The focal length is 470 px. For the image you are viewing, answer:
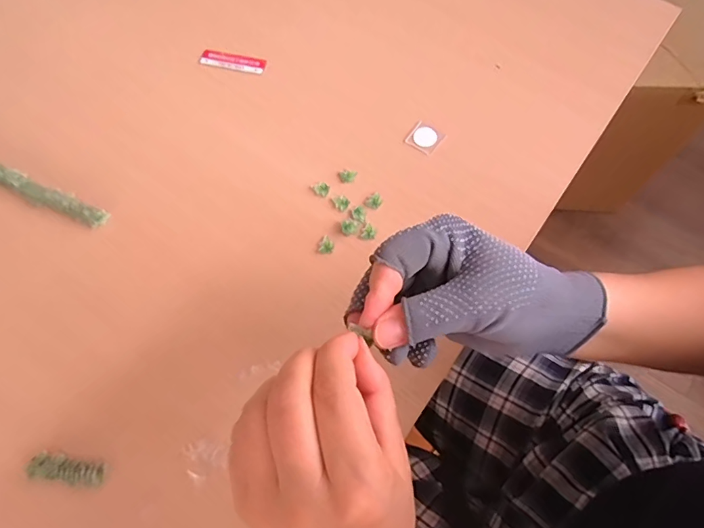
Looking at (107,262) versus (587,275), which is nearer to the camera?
(587,275)

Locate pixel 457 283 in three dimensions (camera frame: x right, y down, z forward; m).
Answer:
(0.056, 0.010, 0.241)

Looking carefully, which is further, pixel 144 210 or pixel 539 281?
pixel 144 210

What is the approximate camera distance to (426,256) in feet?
0.825

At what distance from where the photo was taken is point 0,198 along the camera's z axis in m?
0.457

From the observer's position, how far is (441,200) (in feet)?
1.404

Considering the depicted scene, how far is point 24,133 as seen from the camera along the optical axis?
1.628 ft

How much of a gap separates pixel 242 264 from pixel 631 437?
15.50 inches

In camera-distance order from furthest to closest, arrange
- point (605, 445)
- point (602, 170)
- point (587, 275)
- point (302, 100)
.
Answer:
1. point (602, 170)
2. point (302, 100)
3. point (605, 445)
4. point (587, 275)

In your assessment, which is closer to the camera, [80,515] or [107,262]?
[80,515]

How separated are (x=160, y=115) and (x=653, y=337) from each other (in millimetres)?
480

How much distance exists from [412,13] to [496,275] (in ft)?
1.309

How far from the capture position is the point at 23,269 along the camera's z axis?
43.0cm

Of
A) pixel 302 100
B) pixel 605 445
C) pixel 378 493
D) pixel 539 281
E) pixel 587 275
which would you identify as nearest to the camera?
pixel 378 493

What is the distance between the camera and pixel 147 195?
451 millimetres

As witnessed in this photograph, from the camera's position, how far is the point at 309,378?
206 millimetres

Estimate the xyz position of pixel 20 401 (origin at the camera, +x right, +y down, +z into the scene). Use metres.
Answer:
(-0.258, 0.108, 0.387)

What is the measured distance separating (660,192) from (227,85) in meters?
1.124

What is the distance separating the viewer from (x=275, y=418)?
0.645 feet

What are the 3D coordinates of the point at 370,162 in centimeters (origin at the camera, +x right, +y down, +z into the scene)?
(1.9, -9.8, 44.9)

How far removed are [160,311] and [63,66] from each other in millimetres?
321

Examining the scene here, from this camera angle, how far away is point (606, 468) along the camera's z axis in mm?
398

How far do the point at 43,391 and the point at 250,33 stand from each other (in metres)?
0.397
